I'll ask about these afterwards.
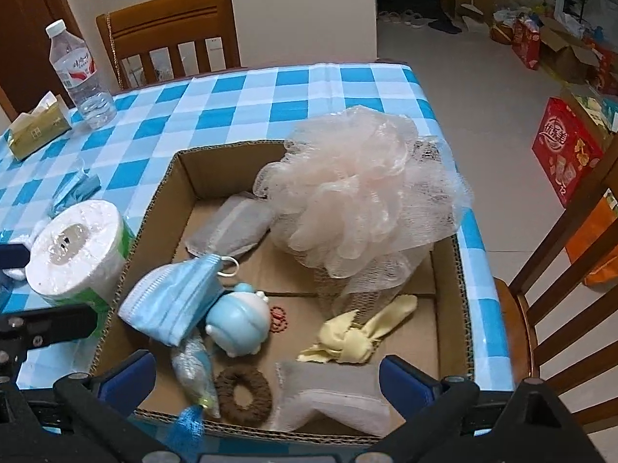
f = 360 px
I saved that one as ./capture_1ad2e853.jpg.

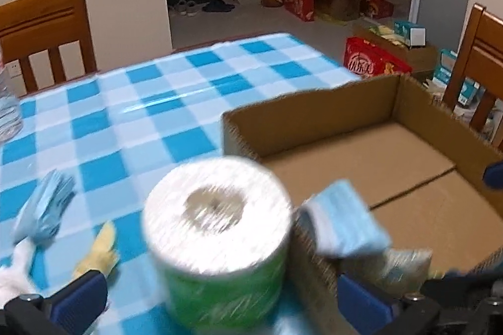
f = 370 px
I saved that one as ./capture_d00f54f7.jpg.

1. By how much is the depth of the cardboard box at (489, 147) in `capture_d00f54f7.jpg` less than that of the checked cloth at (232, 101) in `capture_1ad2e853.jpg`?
0.213 metres
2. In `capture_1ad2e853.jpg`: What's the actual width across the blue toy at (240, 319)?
approx. 0.053 metres
